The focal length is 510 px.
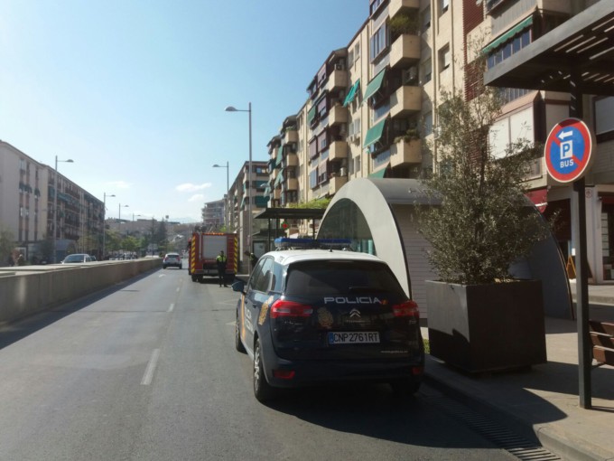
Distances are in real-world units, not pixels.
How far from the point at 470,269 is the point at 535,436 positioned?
248cm

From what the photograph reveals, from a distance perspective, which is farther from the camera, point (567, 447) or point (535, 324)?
point (535, 324)

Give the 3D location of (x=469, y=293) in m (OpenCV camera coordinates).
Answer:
(1.91, 0.74, 6.04)

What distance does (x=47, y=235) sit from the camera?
256ft

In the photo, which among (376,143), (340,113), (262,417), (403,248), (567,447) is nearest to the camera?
(567,447)

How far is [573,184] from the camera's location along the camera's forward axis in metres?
4.97

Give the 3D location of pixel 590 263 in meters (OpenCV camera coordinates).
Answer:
(10.78, 1.25, 19.45)

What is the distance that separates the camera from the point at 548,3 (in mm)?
18062

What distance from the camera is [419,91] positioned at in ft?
96.2

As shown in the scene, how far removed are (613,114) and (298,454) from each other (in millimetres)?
17543

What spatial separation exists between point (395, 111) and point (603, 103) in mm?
13964

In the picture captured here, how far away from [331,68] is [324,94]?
2.33m

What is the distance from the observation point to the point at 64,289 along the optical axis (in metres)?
17.3

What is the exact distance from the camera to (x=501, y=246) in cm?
652

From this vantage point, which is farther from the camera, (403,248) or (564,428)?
(403,248)

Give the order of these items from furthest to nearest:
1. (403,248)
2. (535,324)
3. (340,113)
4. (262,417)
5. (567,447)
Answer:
(340,113) > (403,248) > (535,324) > (262,417) > (567,447)

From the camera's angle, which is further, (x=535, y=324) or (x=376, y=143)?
(x=376, y=143)

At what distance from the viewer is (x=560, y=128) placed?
5.03 meters

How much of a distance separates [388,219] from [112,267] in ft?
63.8

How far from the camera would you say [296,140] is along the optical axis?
61125mm

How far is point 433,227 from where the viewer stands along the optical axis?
7055mm

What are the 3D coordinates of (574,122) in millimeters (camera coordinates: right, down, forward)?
(2527, -1018, 4836)

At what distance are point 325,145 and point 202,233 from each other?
19.3 meters
